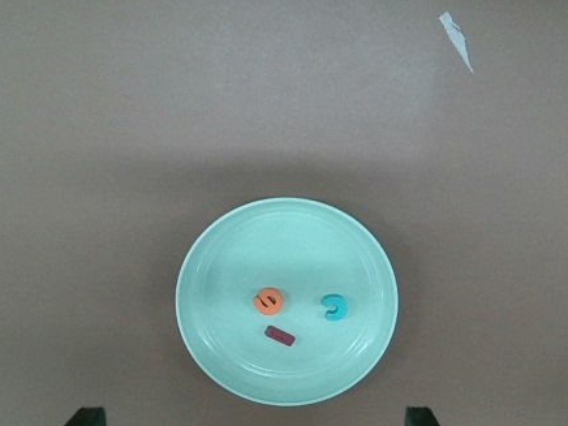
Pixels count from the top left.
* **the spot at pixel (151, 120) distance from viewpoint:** 44.3 centimetres.
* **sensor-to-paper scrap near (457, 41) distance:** 42.7 centimetres.
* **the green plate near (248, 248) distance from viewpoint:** 45.9 centimetres.
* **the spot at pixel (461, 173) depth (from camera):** 44.9 centimetres.
